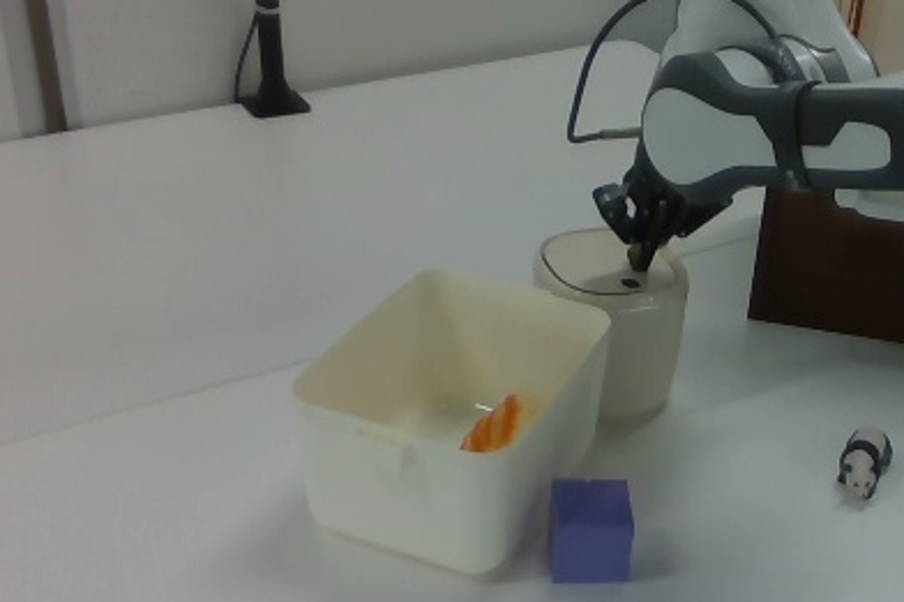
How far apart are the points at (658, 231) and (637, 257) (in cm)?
3.5
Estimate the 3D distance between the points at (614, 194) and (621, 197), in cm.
0.7
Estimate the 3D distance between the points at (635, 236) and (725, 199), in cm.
8.3
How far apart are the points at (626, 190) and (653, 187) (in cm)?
2.3
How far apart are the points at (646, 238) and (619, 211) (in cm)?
5.3
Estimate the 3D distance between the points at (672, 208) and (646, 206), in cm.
2.6
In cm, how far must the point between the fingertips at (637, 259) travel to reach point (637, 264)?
1.6
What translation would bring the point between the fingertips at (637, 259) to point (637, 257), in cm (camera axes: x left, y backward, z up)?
0.0, 1.8, 0.0
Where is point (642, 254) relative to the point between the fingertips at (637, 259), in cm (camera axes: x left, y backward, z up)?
-0.4, 2.5, 0.2
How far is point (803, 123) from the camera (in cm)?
85.8
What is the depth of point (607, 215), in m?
1.167
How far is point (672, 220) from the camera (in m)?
1.196
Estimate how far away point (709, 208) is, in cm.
121.0
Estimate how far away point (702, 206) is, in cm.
121.5
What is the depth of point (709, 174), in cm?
93.0
